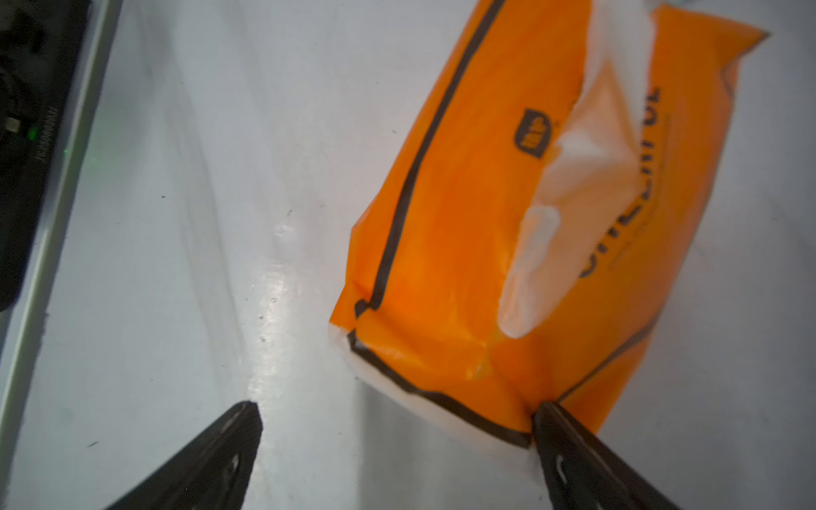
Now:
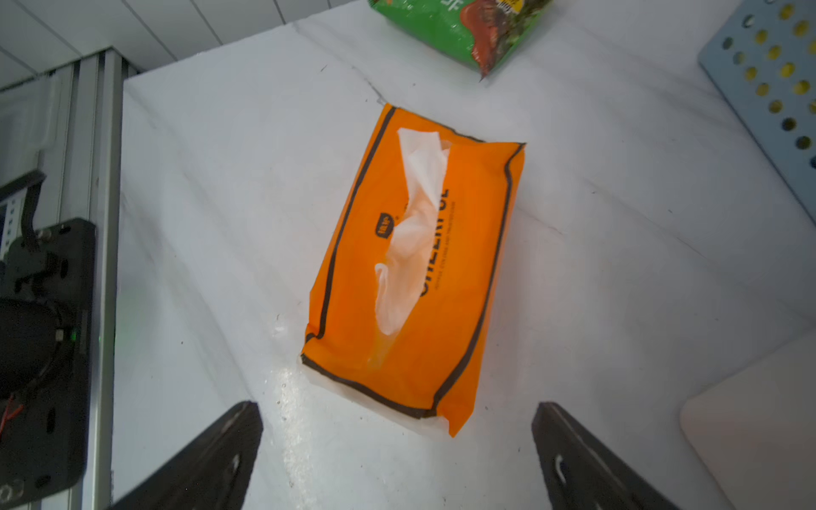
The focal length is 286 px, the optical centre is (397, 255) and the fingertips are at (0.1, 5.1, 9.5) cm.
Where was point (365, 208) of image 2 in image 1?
[489, 93]
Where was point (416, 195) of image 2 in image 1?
[596, 85]
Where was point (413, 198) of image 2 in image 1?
[589, 91]
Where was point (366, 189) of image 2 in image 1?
[491, 58]
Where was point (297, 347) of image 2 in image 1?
[305, 262]
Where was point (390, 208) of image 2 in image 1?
[545, 102]
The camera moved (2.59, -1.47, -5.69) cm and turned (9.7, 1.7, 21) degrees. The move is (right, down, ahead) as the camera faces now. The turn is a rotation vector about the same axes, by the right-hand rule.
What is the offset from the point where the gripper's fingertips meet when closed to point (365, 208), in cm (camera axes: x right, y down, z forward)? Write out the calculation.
Same point in image 1: (489, 93)
Lens distortion: small
Without the rotation = (489, 93) rotated by (-9.7, -1.7, -21) degrees = (423, 134)
Disparity in y = 134 - 208 = -74 px
Pixels from centre = 134 - 255 = -121 px
Depth = (focal length * move down - pixels from centre * move ahead) / disparity = (286 * (-1.47) - (-121) * (-5.69)) / (-74) = (-420.42 - 688.49) / (-74) = -1108.91 / (-74) = 15.0 cm
Right of the camera: about -1.7 cm
Down from the camera: about -2.3 cm
From the fingertips = (right, down, depth) - fingertips = (-1.7, -2.3, 15.0) - (0.1, 5.1, 9.5) = (-1.8, -7.4, 5.5) cm
Between the fingers? no
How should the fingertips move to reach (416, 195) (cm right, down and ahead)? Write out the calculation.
Same point in image 1: (596, 85)
Lens distortion: small
Without the rotation = (596, 85) rotated by (-9.7, -1.7, -21) degrees = (509, 96)
Disparity in y = 96 - 195 = -99 px
Pixels from centre = 96 - 255 = -159 px
Depth = (focal length * move down - pixels from centre * move ahead) / disparity = (286 * (-1.47) - (-159) * (-5.69)) / (-99) = (-420.42 - 904.71) / (-99) = -1325.13 / (-99) = 13.4 cm
Right of the camera: about 0.9 cm
Down from the camera: about -2.6 cm
From the fingertips = (right, down, depth) - fingertips = (0.9, -2.6, 13.4) - (0.1, 5.1, 9.5) = (0.8, -7.7, 3.9) cm
Between the fingers? no
